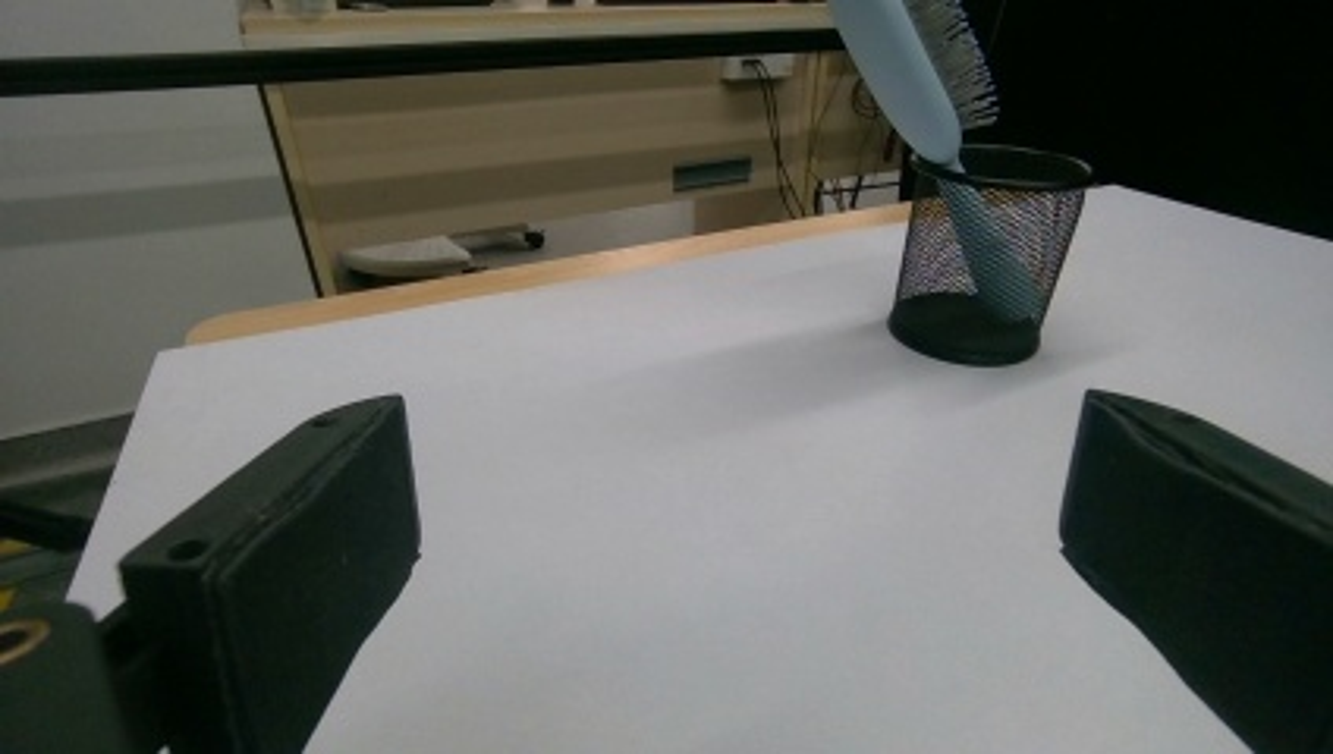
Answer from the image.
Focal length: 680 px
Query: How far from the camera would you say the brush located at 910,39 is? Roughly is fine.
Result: about 0.28 m
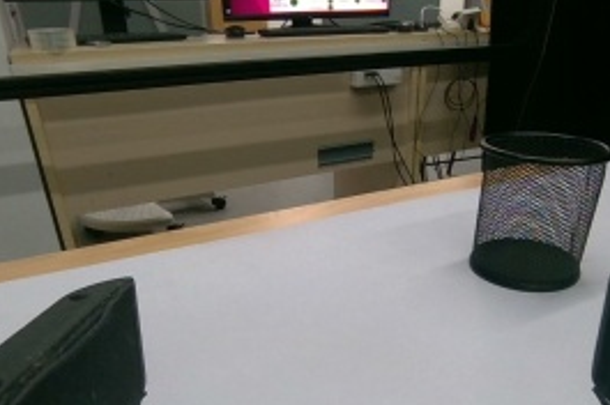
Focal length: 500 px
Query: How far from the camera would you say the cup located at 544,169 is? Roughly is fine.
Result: about 0.32 m
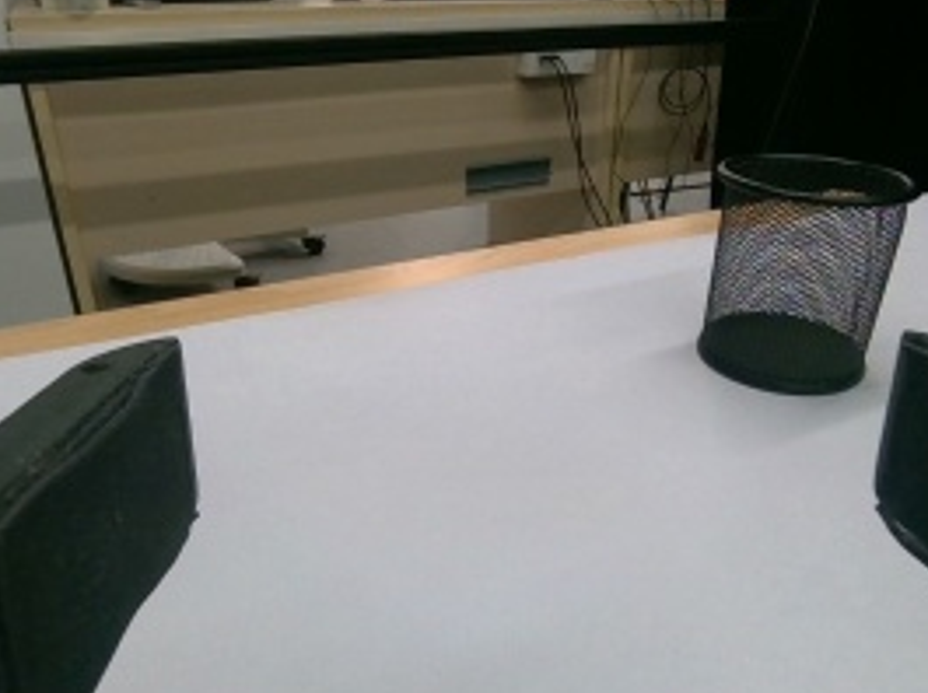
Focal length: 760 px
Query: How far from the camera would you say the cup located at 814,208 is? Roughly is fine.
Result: about 0.33 m
